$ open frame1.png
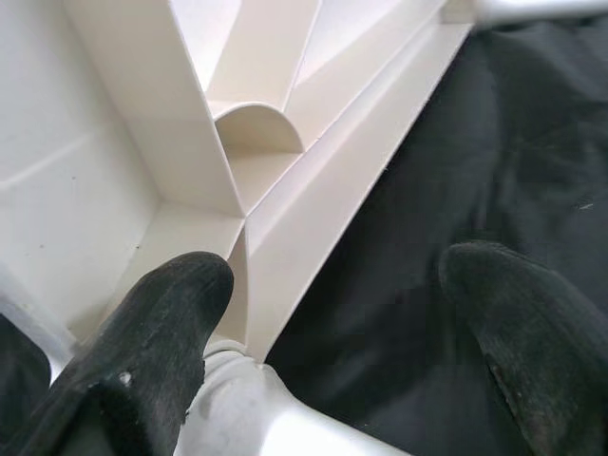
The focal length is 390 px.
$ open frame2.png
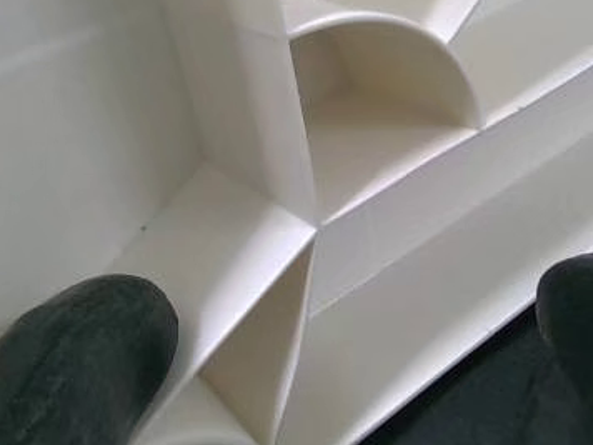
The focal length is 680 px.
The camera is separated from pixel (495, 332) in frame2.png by 0.150 meters.
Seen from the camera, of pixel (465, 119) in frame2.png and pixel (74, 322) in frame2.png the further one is pixel (465, 119) in frame2.png.
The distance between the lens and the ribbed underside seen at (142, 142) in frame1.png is 0.107 meters.
